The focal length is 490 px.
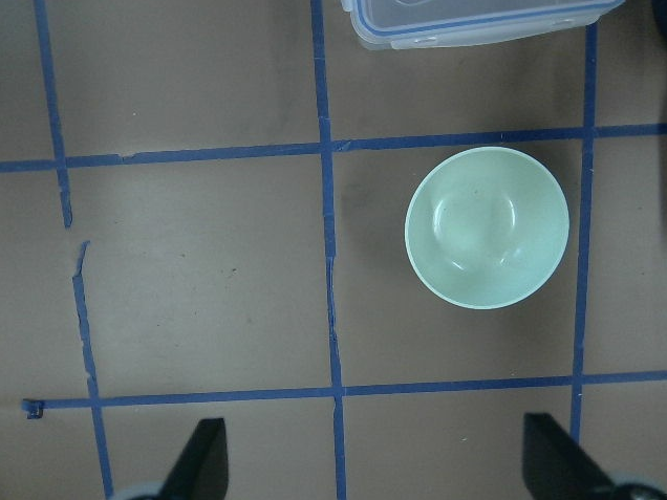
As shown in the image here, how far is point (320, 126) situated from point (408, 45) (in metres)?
0.11

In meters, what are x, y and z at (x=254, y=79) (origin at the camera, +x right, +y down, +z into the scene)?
(-0.071, -0.153, 0.437)

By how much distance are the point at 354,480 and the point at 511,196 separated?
0.33m

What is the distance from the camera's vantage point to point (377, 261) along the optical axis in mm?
466

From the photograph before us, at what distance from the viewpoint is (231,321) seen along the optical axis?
47.8 centimetres

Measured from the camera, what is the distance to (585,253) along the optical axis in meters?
0.46

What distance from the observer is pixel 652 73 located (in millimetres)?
431

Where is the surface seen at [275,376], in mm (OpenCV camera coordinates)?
(-58, 127, 488)

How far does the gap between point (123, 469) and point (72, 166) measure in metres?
0.31

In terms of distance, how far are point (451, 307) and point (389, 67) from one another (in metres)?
0.23

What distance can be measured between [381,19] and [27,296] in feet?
1.36

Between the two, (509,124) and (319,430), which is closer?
(509,124)

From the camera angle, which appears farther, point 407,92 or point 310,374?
point 310,374

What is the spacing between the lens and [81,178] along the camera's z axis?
455 mm

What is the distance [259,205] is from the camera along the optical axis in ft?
1.50

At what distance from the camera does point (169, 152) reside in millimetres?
449

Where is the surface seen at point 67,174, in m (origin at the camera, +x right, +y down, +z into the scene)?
(-0.247, -0.070, 0.454)

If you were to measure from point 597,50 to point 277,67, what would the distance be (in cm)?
28.3

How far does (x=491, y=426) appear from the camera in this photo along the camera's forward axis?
494 millimetres

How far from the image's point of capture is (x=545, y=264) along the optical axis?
41.4 cm
